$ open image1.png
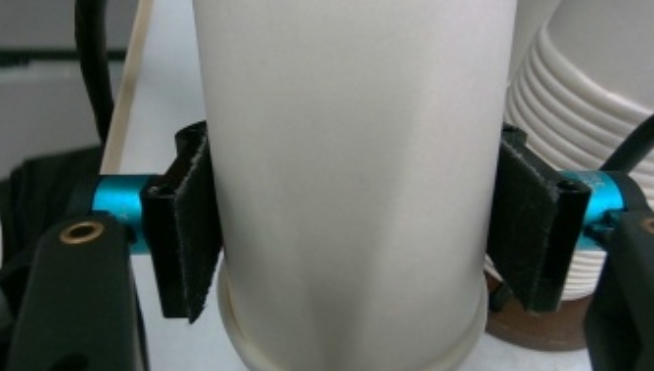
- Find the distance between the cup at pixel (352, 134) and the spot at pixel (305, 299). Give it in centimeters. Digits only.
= 3.4
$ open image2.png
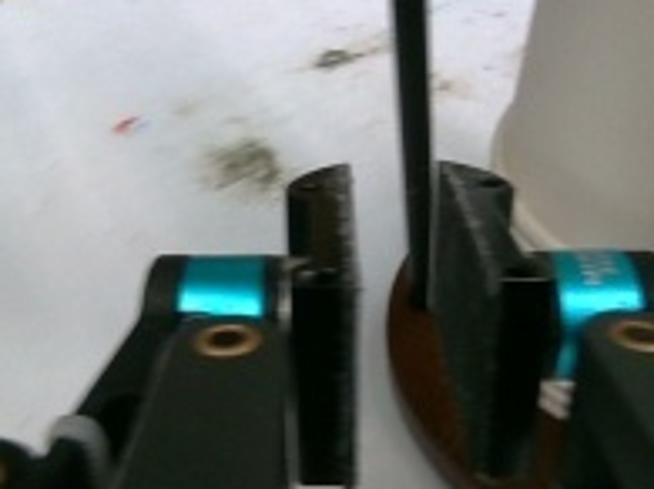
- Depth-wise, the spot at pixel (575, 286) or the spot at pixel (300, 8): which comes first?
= spot at pixel (575, 286)
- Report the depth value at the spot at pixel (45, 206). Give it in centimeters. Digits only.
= 22.9
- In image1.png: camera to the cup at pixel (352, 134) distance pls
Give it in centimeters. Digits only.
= 6.8
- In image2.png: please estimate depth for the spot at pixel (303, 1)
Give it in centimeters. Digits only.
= 30.8
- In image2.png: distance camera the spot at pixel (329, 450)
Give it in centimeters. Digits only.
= 8.8
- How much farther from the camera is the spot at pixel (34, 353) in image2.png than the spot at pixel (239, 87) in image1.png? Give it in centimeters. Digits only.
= 11.6
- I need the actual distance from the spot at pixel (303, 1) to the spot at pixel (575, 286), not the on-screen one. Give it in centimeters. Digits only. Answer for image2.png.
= 25.5
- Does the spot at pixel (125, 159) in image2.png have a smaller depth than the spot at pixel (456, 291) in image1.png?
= no
